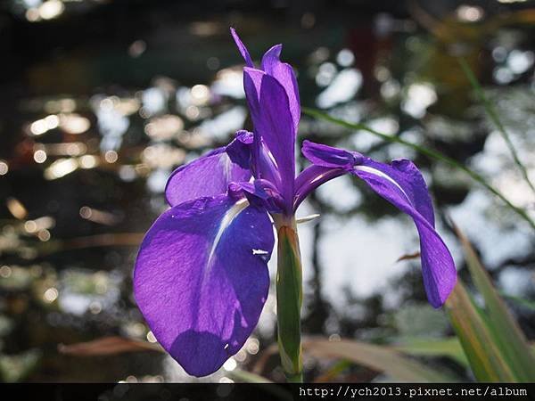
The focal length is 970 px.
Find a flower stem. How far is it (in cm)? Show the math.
Pixel: (290, 299)
Edge pixels: (286, 219), (292, 381)
Apparent size = √((292 − 286)² + (381 − 219)²) = 162 px
Actual size ≈ 5.8 cm
Depth = focal length × actual size ÷ apparent size = 970 × 5.8 ÷ 162 = 34.7 cm
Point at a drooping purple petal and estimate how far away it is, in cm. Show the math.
Pixel: (203, 279)
Edge pixels: (185, 370), (221, 195)
Apparent size = √((221 − 185)² + (370 − 195)²) = 179 px
Actual size ≈ 5.9 cm
Depth = focal length × actual size ÷ apparent size = 970 × 5.9 ÷ 179 = 32.0 cm
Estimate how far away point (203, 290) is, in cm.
31.9
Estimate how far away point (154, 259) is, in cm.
32.3
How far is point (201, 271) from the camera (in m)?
0.32
